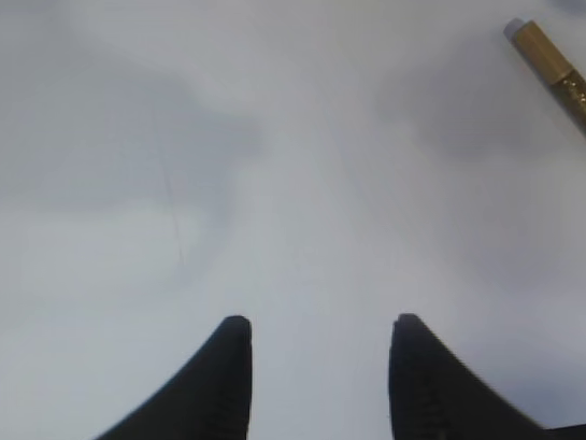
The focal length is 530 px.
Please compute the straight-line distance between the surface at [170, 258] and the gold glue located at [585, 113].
0.213 m

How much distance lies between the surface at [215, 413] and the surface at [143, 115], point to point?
The distance is about 0.192 m.

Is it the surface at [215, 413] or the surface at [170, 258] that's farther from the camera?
The surface at [170, 258] is the more distant one.

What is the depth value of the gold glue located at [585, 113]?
Maybe 0.253 m.

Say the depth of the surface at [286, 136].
About 0.255 m from the camera.

